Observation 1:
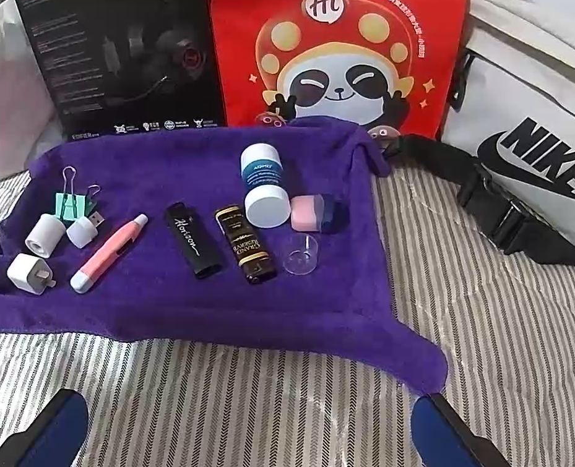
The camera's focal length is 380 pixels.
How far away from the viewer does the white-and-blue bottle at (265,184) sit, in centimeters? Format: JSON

{"value_cm": 30.2}

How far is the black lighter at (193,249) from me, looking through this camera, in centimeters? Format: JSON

{"value_cm": 28.8}

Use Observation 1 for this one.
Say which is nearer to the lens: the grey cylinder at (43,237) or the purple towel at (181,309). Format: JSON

{"value": "purple towel"}

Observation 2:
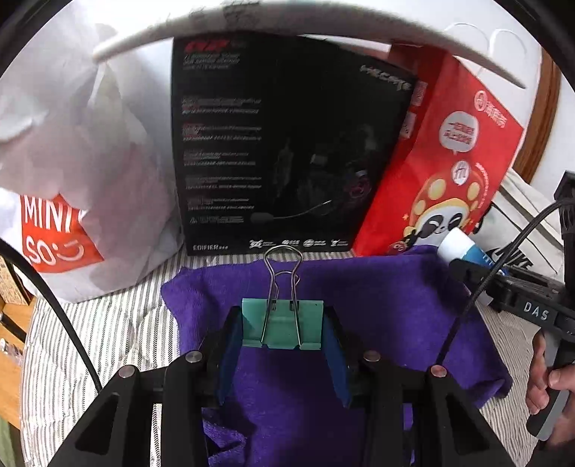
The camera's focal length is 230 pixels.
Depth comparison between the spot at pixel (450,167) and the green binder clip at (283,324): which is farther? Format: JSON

{"value": "spot at pixel (450,167)"}

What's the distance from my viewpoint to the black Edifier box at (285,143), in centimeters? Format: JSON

{"value_cm": 18.7}

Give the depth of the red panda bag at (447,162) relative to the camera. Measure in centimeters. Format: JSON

{"value_cm": 20.9}

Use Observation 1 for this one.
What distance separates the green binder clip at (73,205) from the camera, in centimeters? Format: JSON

{"value_cm": 32.5}

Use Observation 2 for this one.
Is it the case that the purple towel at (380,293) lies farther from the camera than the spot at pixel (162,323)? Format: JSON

{"value": true}

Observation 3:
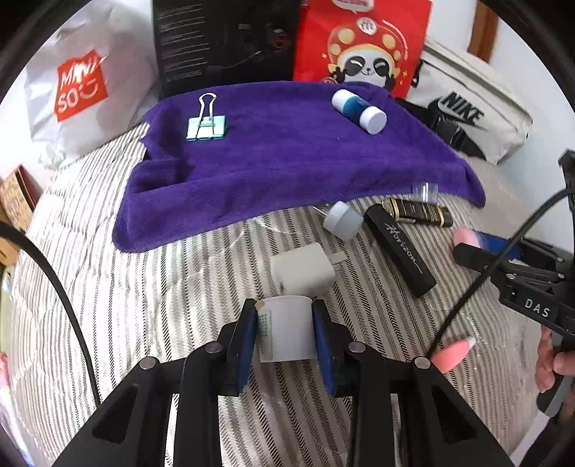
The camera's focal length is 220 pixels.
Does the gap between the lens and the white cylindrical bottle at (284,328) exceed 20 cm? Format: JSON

{"value": false}

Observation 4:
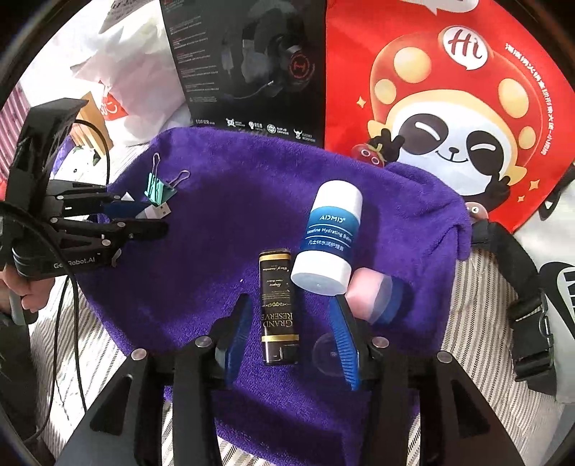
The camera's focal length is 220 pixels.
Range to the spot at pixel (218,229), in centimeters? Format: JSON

{"value_cm": 18.0}

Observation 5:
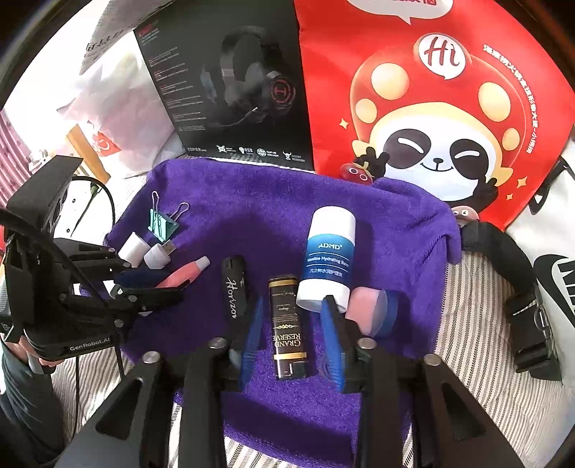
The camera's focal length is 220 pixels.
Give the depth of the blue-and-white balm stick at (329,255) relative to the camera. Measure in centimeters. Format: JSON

{"value_cm": 14.6}

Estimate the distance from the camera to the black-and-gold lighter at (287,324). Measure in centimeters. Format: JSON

{"value_cm": 15.0}

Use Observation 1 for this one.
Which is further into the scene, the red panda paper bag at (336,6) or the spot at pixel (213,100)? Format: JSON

{"value": "spot at pixel (213,100)"}

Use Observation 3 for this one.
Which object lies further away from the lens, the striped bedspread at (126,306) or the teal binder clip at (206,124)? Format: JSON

{"value": "teal binder clip"}

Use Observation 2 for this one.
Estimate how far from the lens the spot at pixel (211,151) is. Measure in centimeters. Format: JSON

{"value_cm": 17.6}

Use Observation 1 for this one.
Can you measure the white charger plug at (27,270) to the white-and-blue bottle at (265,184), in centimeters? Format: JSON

{"value_cm": 21.2}

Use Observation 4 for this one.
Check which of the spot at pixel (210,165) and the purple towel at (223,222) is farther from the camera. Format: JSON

{"value": "spot at pixel (210,165)"}

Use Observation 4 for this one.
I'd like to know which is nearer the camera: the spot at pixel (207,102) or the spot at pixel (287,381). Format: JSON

{"value": "spot at pixel (287,381)"}

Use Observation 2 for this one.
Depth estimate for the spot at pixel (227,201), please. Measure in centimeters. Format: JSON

{"value_cm": 21.4}

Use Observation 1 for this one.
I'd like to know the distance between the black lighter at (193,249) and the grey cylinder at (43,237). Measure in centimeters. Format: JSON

{"value_cm": 14.4}

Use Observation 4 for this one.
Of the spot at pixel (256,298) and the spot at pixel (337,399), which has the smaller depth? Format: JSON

{"value": "spot at pixel (337,399)"}

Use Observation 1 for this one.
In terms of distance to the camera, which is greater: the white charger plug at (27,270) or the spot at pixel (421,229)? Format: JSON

{"value": "spot at pixel (421,229)"}

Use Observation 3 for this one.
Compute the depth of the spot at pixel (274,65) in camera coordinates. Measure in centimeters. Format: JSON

{"value_cm": 25.1}

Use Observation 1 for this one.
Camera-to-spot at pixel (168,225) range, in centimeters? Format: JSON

{"value_cm": 32.3}

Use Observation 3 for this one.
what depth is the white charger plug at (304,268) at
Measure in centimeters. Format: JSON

{"value_cm": 11.5}

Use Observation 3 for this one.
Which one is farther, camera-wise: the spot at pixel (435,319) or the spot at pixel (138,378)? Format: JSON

{"value": "spot at pixel (435,319)"}

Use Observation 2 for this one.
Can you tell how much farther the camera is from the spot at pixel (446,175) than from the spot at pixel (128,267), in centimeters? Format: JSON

{"value_cm": 3.8}

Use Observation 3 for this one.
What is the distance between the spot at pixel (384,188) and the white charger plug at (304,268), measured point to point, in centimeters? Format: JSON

{"value_cm": 11.6}

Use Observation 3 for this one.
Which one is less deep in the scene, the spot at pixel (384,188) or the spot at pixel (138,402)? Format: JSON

{"value": "spot at pixel (138,402)"}

